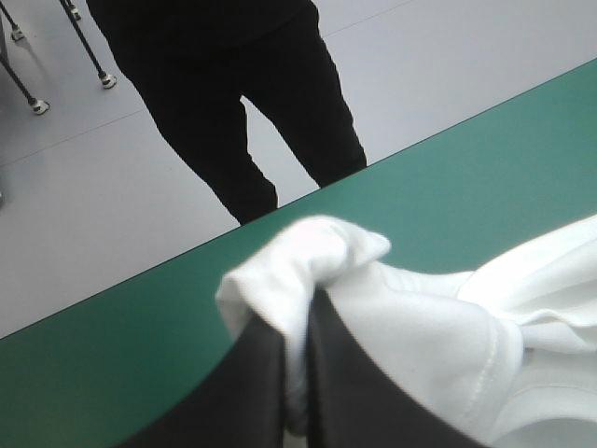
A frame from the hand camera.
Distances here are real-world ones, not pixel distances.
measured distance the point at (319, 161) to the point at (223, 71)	36.2 cm
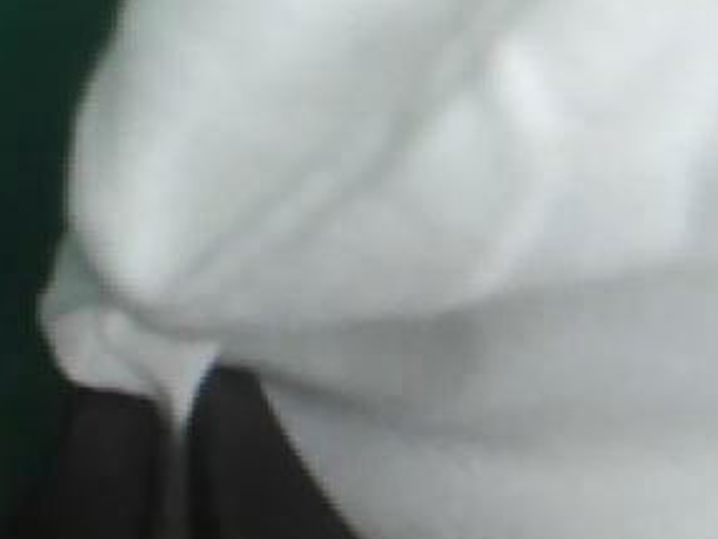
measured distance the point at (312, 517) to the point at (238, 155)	3.1 cm
